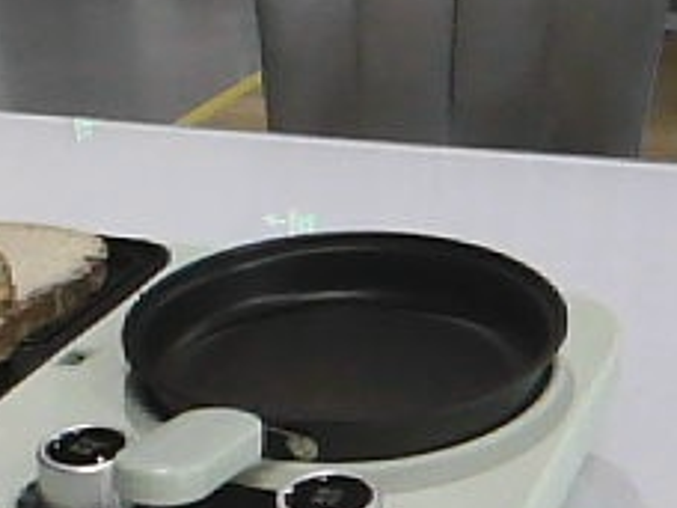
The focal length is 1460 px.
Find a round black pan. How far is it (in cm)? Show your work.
Pixel: (375, 343)
Opposite edges: (126, 346), (559, 346)
Size in pixels = 559 - 126 = 433 px
Physical size ≈ 15.7 cm
Depth = focal length × physical size / size in pixels = 1460 × 15.7 / 433 = 52.9 cm
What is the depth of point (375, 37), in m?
1.776
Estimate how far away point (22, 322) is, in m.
0.583
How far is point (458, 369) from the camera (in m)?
0.551
